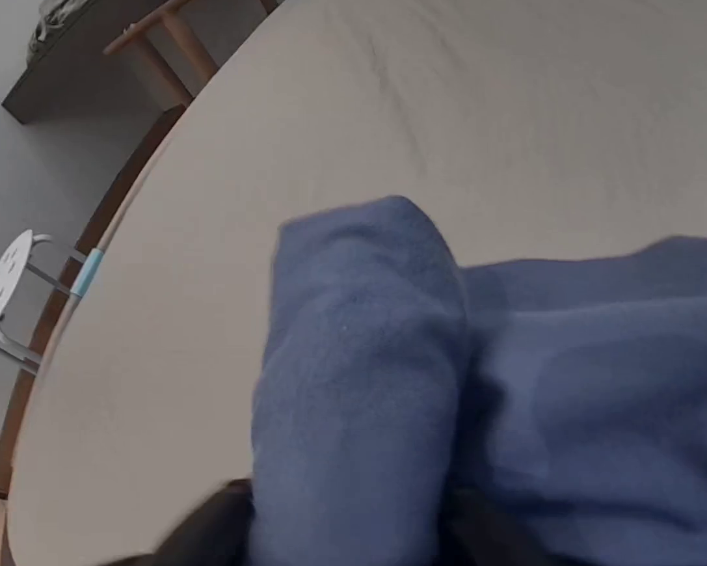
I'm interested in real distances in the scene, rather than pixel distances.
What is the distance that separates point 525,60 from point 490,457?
10.66 inches

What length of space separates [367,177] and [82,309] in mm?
269

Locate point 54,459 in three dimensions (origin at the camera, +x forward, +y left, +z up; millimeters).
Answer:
(195, 224, -128)

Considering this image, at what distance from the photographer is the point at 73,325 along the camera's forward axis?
26.6cm

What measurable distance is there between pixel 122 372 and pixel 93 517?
0.098 m

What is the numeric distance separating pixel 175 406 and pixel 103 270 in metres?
0.189

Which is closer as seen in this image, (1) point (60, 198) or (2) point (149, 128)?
(1) point (60, 198)

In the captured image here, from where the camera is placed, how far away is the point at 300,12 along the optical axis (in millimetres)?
464

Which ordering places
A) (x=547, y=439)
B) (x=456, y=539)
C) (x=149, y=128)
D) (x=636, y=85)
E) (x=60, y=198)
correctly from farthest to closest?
1. (x=149, y=128)
2. (x=60, y=198)
3. (x=636, y=85)
4. (x=547, y=439)
5. (x=456, y=539)

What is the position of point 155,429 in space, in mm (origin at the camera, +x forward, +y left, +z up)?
(175, 111, -80)

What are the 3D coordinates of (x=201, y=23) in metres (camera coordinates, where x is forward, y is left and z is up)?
(1.154, 0.589, 1.034)

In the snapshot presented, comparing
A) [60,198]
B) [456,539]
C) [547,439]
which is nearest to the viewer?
[456,539]

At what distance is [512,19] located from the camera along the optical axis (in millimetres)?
268

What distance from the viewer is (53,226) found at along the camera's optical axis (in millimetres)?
1160

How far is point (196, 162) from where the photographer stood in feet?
1.012

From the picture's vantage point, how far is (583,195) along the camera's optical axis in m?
0.160

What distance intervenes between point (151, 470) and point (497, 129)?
276mm

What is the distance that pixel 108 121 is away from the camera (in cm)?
131.5

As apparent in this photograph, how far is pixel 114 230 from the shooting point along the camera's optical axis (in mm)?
318

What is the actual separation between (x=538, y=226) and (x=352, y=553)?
0.512ft

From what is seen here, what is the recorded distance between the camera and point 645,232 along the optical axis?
5.45 inches

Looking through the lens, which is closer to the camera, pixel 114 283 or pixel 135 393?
pixel 135 393

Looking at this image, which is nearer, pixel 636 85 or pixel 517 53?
pixel 636 85
